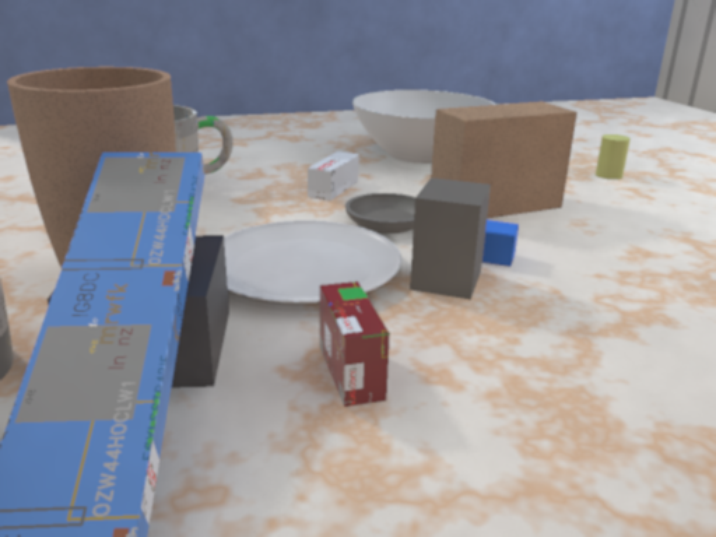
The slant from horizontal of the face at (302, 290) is 1 deg.
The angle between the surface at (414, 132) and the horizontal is 62 deg.
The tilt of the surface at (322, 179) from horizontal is 90 deg.
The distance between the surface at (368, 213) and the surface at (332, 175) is 6 centimeters.
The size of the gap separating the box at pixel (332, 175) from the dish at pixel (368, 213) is 4 centimeters.
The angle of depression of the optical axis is 25 deg.
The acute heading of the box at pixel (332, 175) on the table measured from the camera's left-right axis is 67 deg.
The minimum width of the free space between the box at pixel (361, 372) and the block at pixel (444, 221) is 8 centimeters.
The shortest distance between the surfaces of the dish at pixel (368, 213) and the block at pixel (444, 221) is 5 centimeters.
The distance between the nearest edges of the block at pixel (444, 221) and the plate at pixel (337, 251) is 1 centimeter.
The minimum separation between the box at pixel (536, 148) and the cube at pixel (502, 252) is 6 centimeters.
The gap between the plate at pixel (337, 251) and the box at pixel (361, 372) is 4 centimeters.
